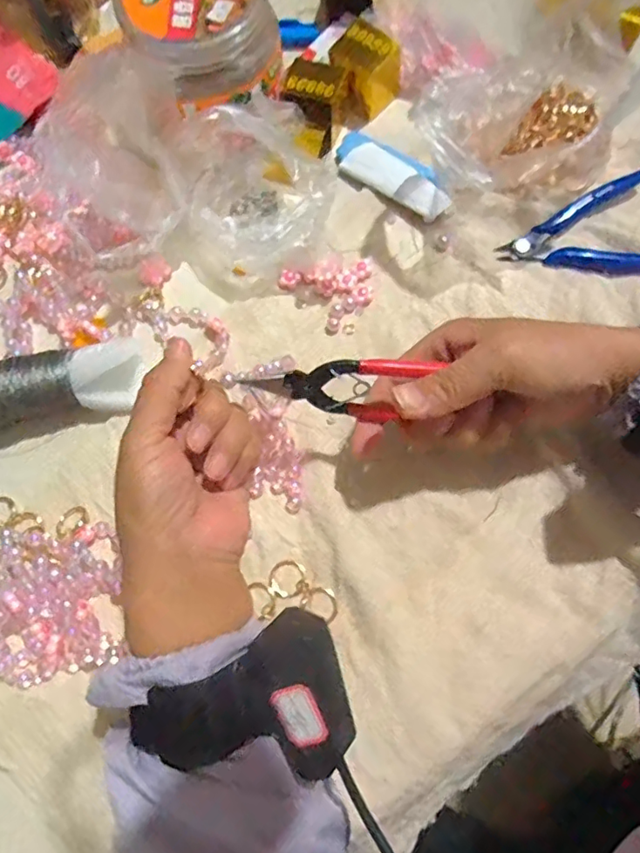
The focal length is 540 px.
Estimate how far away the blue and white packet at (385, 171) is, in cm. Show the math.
Endpoints: (339, 143), (448, 207)
Physical span ≈ 9.5 cm
Span in pixels = sqrt((448 - 339)^2 + (207 - 143)^2) = 126 px
Depth = focal length * physical span / span in pixels = 540 * 9.5 / 126 = 40.7 cm
